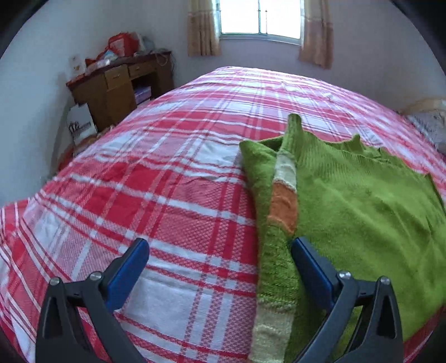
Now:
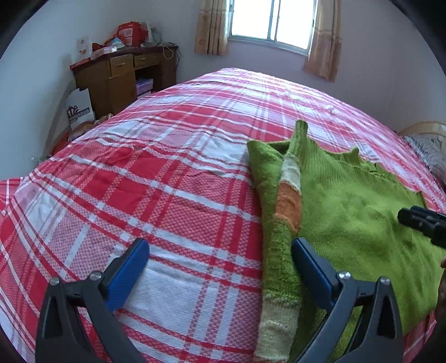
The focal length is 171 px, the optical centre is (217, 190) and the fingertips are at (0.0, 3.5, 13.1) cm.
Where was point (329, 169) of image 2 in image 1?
[329, 161]
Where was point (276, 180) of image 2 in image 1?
[270, 180]
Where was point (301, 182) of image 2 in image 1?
[297, 179]
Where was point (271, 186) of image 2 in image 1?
[265, 186]
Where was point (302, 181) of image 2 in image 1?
[298, 178]
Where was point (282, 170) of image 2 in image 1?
[276, 168]
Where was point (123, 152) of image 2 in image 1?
[118, 167]
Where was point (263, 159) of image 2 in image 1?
[255, 159]
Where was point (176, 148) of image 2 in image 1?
[169, 157]
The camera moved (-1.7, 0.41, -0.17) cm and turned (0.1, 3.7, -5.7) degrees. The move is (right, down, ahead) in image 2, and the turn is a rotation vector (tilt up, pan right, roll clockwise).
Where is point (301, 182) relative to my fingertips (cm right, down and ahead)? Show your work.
Match in image 1: (297, 179)
Lens distortion: too large to triangulate
Depth: about 15.0 cm
Right of the camera: about 8.0 cm
Down from the camera: about -0.8 cm
From the fingertips = (right, down, depth) - fingertips = (8.0, -0.8, 15.0) - (0.0, 3.5, 13.1) = (8.0, -4.3, 1.9) cm
Between the fingers? no
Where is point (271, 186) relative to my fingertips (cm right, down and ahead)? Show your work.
Match in image 1: (265, 186)
Lens distortion: too large to triangulate
Depth: about 13.9 cm
Right of the camera = (x - centre x) * depth / focal length = (271 - 217) * 13.9 / 171 = 4.4 cm
Down from the camera = (y - centre y) * depth / focal length = (186 - 190) * 13.9 / 171 = -0.3 cm
From the fingertips = (right, down, depth) - fingertips = (4.4, -0.3, 13.9) - (0.0, 3.5, 13.1) = (4.4, -3.8, 0.8) cm
Between the fingers? no
